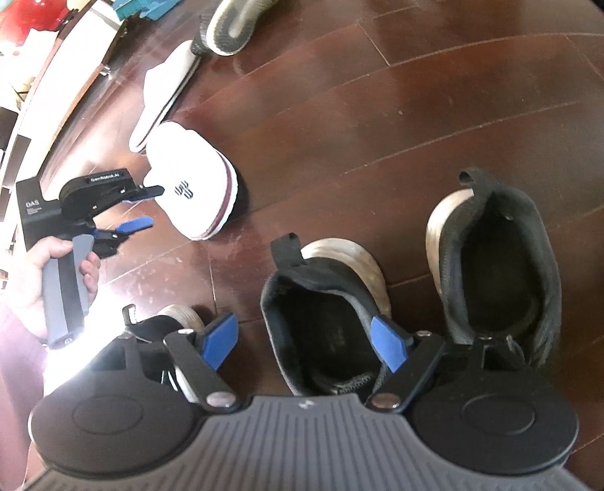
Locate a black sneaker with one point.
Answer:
[320,302]

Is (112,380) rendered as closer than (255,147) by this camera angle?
Yes

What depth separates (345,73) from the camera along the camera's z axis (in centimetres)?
27.4

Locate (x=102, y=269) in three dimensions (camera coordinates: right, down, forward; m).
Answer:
(-0.413, 0.041, 0.465)

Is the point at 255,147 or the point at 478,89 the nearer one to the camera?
the point at 478,89

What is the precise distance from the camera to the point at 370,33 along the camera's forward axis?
0.27 metres

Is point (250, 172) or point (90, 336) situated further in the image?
point (90, 336)

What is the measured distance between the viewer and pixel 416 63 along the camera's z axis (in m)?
0.24

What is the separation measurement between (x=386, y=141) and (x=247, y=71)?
25.0 centimetres

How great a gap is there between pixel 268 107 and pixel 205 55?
25.8cm

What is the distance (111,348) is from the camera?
0.07m

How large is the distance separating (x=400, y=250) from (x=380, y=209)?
0.04m

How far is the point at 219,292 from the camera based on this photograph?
305 mm

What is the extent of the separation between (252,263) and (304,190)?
93mm

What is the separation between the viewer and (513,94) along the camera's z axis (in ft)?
0.62

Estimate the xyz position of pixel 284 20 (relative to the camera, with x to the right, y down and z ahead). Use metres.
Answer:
(-0.030, -0.378, 0.341)

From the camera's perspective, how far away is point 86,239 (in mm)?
230

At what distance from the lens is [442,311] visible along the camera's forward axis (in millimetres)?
205
